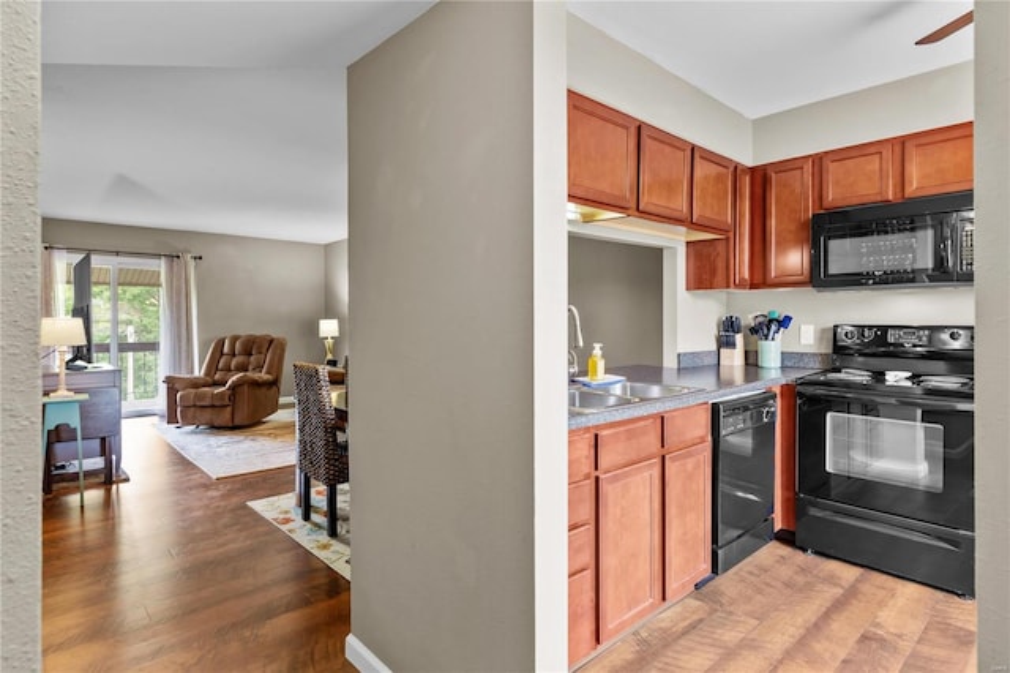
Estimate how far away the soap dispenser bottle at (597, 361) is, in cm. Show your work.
Edges: (595, 342), (596, 381)
True size ≈ 19.2 cm
Size in pixels = sqrt((596 - 595)^2 + (381 - 342)^2) = 39 px
Focal length ≈ 560 px
Distance = focal length * true size / size in pixels = 560 * 19.2 / 39 = 275.7 cm
